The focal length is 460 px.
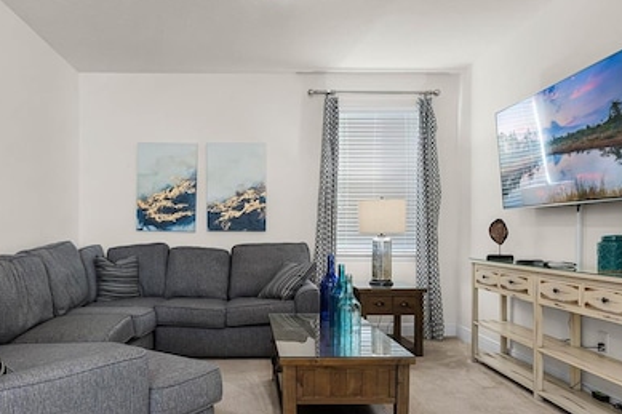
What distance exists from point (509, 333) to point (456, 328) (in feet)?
4.82

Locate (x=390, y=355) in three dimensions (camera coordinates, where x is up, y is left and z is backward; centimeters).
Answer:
(-71, -37, -218)

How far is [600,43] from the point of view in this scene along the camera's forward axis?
10.2 feet

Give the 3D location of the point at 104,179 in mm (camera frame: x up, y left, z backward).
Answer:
(274, 2130, -4555)

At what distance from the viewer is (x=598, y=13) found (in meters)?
3.15

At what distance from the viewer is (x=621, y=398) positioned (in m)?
2.78

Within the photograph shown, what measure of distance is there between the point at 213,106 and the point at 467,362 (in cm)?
334

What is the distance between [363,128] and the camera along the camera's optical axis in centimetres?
489

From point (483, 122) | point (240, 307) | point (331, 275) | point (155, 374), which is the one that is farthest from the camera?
point (483, 122)

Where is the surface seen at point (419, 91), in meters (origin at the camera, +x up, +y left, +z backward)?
(1.13, -1.05, -4.92)

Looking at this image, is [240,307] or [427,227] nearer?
[240,307]

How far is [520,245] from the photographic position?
3.86 meters

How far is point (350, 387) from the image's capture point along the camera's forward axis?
7.13 ft

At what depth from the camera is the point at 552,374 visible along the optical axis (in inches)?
132

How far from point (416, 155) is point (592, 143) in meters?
2.09

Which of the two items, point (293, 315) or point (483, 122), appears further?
point (483, 122)

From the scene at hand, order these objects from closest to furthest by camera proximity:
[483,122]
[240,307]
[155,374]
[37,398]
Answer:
[37,398] → [155,374] → [240,307] → [483,122]

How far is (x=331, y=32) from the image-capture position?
3.86 metres

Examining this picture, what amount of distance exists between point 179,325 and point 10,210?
1537 millimetres

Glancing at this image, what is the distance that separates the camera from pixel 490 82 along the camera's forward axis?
438cm

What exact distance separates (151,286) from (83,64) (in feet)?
7.36

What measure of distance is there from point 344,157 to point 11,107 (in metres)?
3.00

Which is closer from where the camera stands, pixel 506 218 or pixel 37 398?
pixel 37 398
